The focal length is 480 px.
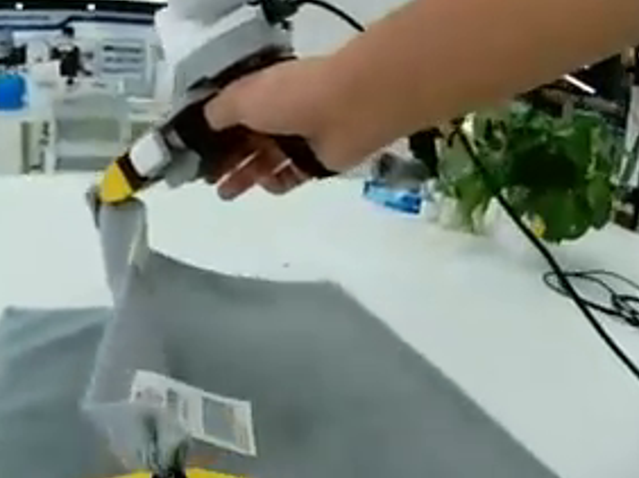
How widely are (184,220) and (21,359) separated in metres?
0.468

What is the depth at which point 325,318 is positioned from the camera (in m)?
0.504

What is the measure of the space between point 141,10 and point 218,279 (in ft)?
21.140

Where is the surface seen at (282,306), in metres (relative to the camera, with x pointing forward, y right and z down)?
(0.511, -0.039, 0.072)

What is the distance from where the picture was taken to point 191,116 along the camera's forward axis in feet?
1.003

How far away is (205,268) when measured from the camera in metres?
0.583

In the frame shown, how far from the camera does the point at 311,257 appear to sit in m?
0.692

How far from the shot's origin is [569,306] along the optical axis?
0.682 m

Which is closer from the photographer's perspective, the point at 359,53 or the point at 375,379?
the point at 359,53

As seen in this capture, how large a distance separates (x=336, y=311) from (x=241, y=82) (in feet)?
0.993

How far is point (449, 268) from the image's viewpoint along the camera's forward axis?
758 millimetres

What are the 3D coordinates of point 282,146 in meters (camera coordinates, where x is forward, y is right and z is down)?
(0.322, -0.024, -0.063)

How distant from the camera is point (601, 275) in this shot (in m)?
0.900

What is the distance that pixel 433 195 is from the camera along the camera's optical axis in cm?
105.4

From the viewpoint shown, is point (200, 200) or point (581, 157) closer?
point (581, 157)

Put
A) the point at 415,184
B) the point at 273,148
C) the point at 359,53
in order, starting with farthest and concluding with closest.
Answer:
the point at 415,184 → the point at 273,148 → the point at 359,53

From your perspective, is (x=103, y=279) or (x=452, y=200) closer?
(x=103, y=279)

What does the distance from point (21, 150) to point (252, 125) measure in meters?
2.708

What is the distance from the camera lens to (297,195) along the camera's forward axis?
1099mm

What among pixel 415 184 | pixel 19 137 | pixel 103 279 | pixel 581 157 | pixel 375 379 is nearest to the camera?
pixel 375 379

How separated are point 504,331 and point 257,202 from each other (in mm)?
577

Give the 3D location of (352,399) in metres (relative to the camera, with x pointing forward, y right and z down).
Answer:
(0.369, 0.030, 0.126)

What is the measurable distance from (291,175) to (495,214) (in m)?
0.781
